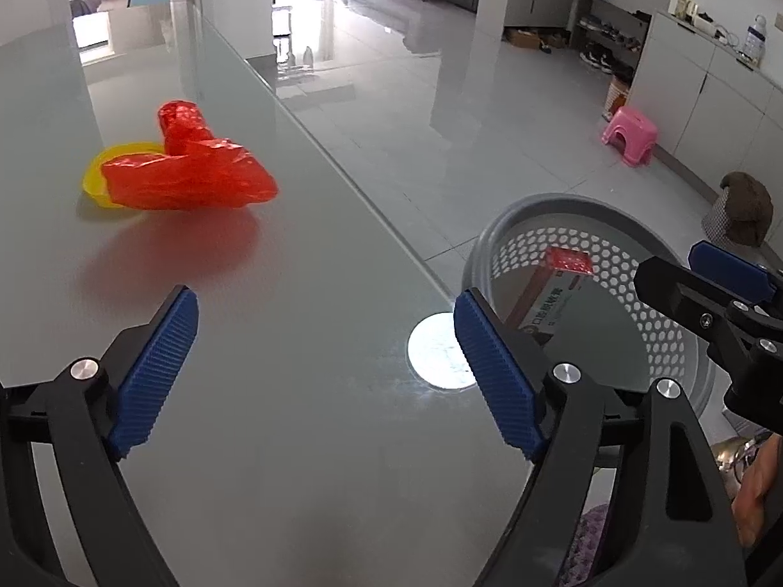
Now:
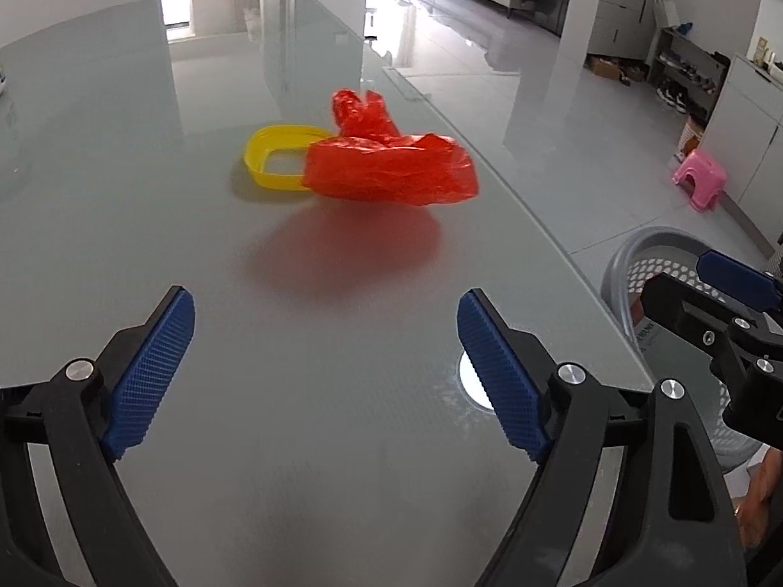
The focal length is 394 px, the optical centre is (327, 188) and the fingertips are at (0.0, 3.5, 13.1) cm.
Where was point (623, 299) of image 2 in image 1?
[484, 277]
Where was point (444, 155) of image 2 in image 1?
[207, 160]
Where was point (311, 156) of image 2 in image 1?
[106, 176]
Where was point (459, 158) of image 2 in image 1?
[231, 159]
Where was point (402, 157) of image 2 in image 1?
[165, 167]
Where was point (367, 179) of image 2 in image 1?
[151, 191]
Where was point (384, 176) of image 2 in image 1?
[157, 187]
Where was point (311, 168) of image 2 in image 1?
[110, 186]
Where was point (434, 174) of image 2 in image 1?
[203, 179]
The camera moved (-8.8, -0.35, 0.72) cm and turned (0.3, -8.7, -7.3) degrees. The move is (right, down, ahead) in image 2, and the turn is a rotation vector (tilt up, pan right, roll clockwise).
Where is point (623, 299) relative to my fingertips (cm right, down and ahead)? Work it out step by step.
Same point in image 1: (484, 277)
Lens distortion: too large to triangulate
Depth ≈ 23.2 cm
Right of the camera ≈ 23.0 cm
Down from the camera ≈ 8.7 cm
Offset = (right, down, depth) - fingertips = (23.0, 8.7, 23.2) - (0.0, 3.5, 13.1) = (23.0, 5.2, 10.1) cm
Between the fingers? no
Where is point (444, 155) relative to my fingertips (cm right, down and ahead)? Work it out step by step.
Same point in image 1: (207, 160)
Lens distortion: small
With the camera's turn undone = (207, 160) rotated by (-0.3, 8.7, 7.3) degrees = (274, 152)
Parallax in x = 274 - 444 = -170 px
Pixels from centre = 274 - 327 = -53 px
Depth = (focal length * move right - pixels from centre * move ahead) / parallax = (394 * (-8.8) - (-53) * 0.72) / (-170) = (-3467.2 - (-38.16)) / (-170) = -3429.04 / (-170) = 20.2 cm
Right of the camera ≈ 6.2 cm
Down from the camera ≈ -1.7 cm
Offset = (right, down, depth) - fingertips = (6.2, -1.7, 20.2) - (0.0, 3.5, 13.1) = (6.2, -5.2, 7.1) cm
Between the fingers? no
